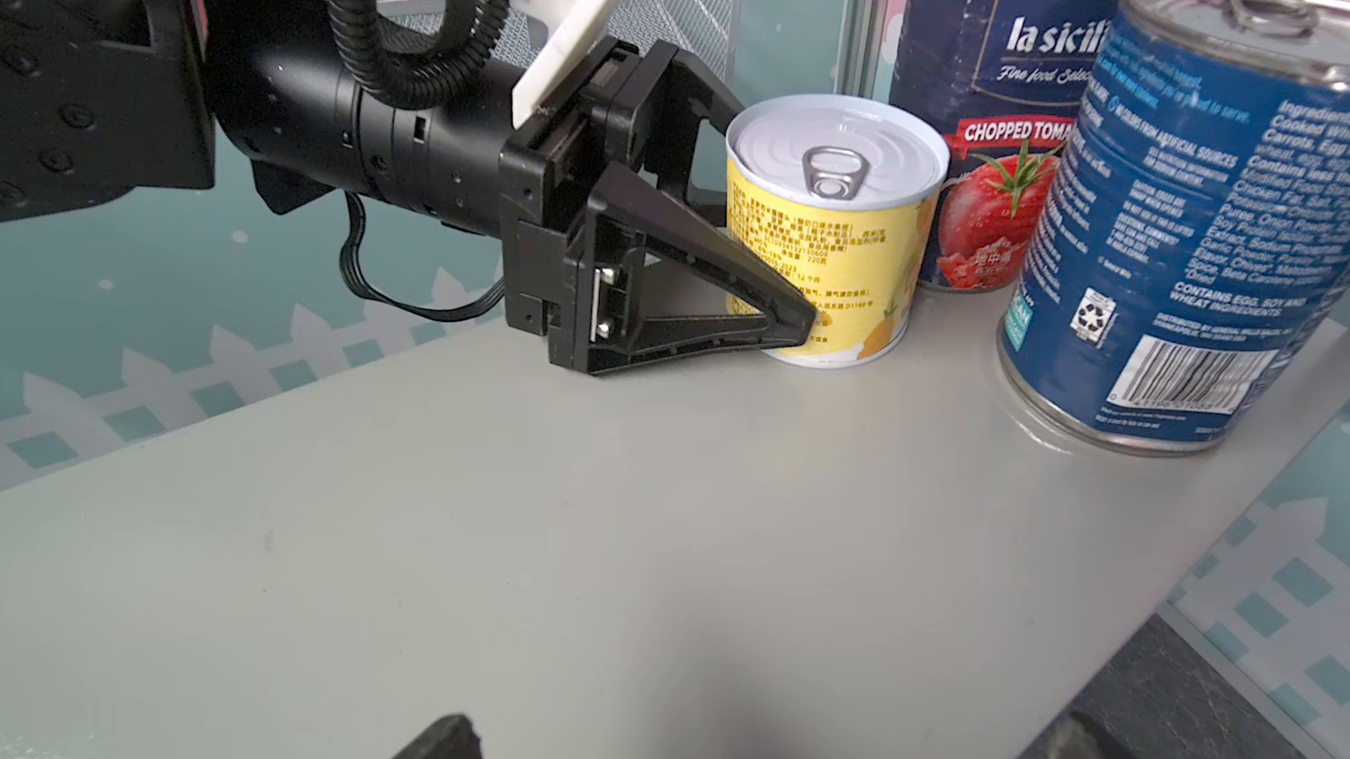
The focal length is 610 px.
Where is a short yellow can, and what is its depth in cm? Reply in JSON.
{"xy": [835, 160], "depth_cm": 20.0}
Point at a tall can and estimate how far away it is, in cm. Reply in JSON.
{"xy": [1284, 101], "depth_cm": 12.9}
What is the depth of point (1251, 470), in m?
0.20
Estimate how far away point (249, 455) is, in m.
0.18
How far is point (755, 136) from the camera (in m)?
0.21
